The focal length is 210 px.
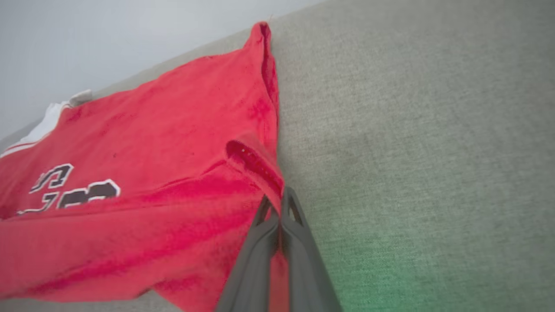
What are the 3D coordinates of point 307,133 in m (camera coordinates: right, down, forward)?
(0.022, -0.015, 0.153)

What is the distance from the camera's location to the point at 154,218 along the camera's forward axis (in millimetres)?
138

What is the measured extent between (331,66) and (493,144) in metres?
0.121

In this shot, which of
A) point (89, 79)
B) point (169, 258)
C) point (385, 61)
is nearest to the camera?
point (169, 258)

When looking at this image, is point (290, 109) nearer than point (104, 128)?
Yes

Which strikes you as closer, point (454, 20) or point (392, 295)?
point (392, 295)

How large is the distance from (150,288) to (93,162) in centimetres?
14.3

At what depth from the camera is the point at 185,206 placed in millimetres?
137

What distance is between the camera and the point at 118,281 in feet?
0.439

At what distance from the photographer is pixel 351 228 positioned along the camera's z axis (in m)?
0.118

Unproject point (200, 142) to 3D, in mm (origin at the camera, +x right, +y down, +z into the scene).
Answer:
(-59, -10, 166)

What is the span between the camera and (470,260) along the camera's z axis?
9.7 centimetres

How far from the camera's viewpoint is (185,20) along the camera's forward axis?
1.255 ft

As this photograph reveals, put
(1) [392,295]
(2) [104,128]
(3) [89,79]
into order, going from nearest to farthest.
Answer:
(1) [392,295] → (2) [104,128] → (3) [89,79]

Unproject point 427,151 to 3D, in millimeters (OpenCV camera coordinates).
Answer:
(89, -2, 125)

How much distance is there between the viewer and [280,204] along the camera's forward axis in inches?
3.52

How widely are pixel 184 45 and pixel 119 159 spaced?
32.4 centimetres

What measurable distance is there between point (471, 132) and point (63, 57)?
650mm

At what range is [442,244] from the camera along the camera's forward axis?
0.339 feet

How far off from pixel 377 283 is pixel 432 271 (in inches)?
1.05

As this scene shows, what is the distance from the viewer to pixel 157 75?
25.1 centimetres

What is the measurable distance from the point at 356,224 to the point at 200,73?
0.643ft
